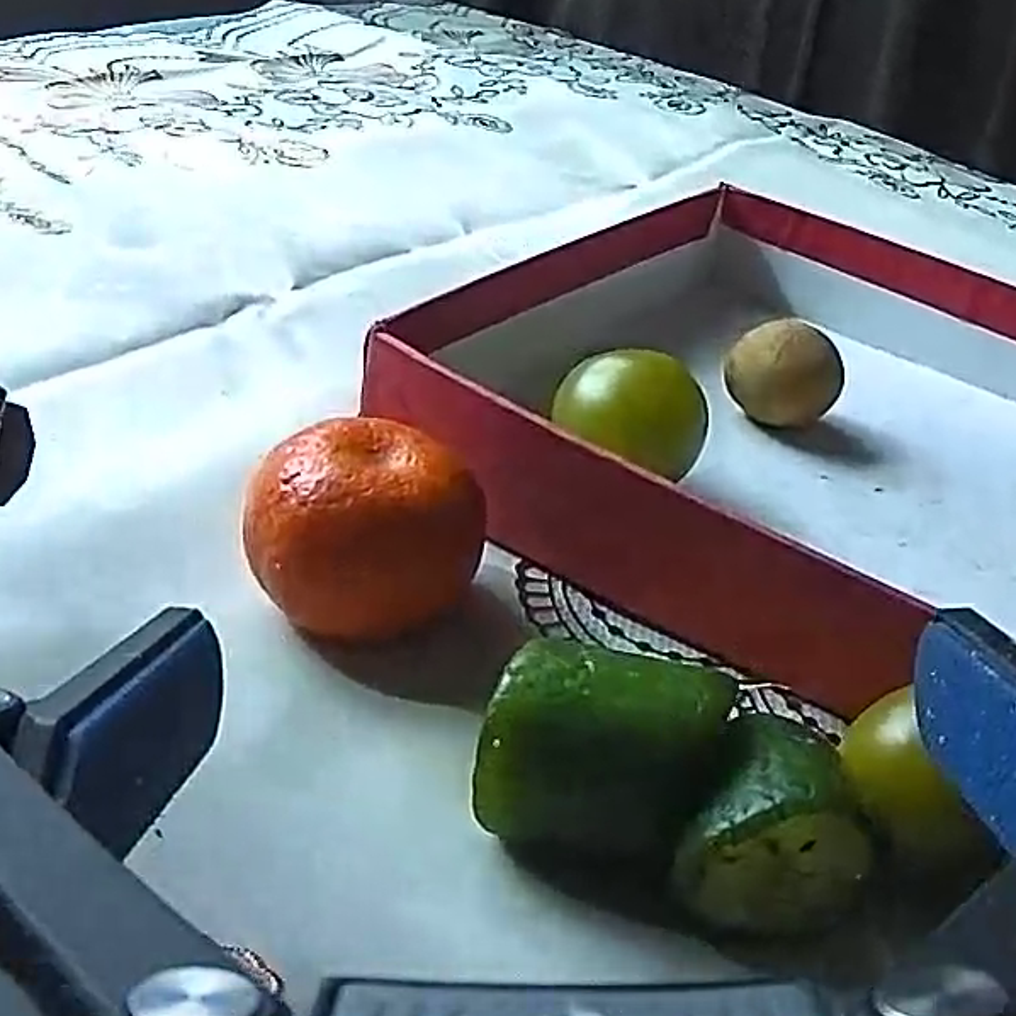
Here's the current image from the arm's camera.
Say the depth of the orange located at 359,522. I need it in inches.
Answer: approximately 8.5 inches
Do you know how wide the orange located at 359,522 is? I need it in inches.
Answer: approximately 1.7 inches
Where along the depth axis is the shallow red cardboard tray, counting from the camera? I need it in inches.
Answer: approximately 9.3 inches
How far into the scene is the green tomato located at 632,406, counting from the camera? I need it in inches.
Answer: approximately 10.8 inches
